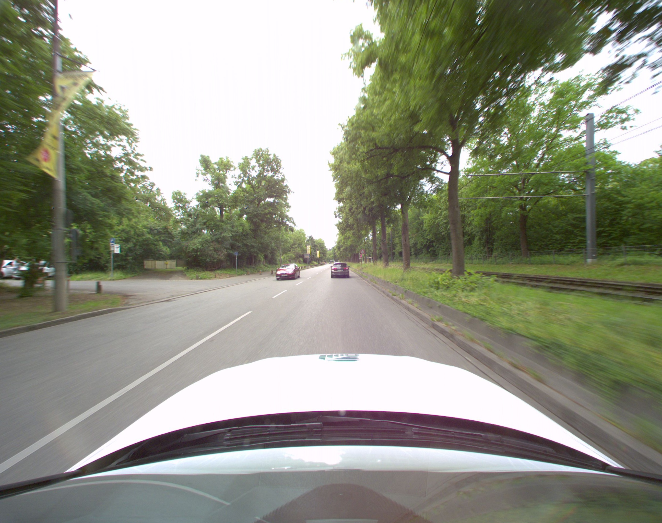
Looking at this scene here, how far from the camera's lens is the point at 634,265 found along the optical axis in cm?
1470

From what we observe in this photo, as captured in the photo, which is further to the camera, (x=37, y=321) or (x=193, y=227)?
(x=193, y=227)

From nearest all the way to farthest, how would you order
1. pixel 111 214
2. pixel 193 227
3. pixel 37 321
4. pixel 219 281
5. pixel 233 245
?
1. pixel 37 321
2. pixel 111 214
3. pixel 219 281
4. pixel 193 227
5. pixel 233 245

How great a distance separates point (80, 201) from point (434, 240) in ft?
156

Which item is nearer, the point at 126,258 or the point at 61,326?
the point at 61,326

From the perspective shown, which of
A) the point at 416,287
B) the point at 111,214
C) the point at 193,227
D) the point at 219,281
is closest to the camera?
the point at 416,287

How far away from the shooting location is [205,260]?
2714 cm

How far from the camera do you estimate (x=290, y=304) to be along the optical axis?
29.1 feet

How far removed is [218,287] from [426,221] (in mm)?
38056

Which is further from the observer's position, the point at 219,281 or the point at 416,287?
the point at 219,281

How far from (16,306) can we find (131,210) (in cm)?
560

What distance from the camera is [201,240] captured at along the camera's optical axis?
87.5 feet

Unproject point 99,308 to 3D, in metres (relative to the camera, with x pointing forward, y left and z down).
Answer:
(8.65, 8.23, 1.66)

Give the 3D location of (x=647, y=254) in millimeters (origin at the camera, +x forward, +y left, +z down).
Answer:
(15565, -19566, -327)

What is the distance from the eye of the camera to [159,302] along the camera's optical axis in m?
10.9

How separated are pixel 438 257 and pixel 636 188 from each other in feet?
102

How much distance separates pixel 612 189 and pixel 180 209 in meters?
43.5

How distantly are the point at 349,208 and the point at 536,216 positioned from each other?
19756 mm

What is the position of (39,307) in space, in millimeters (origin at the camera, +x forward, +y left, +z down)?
(8749, 10443, 1649)

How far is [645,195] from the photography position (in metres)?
15.4

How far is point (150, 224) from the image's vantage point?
2637cm

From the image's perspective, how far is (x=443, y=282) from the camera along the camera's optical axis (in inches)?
361

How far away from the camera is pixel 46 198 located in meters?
11.0
